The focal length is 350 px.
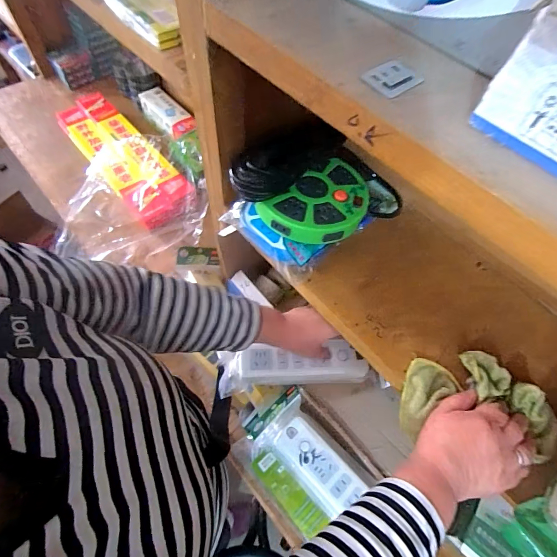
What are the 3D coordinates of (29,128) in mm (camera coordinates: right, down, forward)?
(-726, -436, 1009)

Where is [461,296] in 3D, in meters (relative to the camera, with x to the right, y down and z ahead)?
(0.260, 0.026, 0.491)

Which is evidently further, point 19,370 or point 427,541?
point 427,541

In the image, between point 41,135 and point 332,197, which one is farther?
point 41,135

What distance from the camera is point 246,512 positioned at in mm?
1051

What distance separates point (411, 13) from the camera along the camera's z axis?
0.945 ft

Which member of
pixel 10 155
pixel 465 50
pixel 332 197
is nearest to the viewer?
pixel 465 50

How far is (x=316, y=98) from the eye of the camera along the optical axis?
27.3 cm

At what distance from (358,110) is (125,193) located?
2.461 feet

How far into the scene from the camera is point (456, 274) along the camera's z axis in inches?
19.87

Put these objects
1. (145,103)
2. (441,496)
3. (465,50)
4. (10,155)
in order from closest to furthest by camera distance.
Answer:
(465,50)
(441,496)
(145,103)
(10,155)

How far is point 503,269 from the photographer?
504 millimetres

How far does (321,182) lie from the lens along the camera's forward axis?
0.502 metres

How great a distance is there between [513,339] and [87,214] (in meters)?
0.855

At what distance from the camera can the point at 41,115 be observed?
101.6cm

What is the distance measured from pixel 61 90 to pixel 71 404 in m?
1.252

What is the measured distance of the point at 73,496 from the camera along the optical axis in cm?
19.4

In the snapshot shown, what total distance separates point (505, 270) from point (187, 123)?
83.6 centimetres

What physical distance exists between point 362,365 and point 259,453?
0.235 metres

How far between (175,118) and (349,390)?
2.741ft

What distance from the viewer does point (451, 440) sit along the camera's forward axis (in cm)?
34.7

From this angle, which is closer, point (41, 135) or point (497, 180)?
point (497, 180)

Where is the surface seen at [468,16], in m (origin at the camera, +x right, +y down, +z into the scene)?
(0.143, -0.197, 0.260)
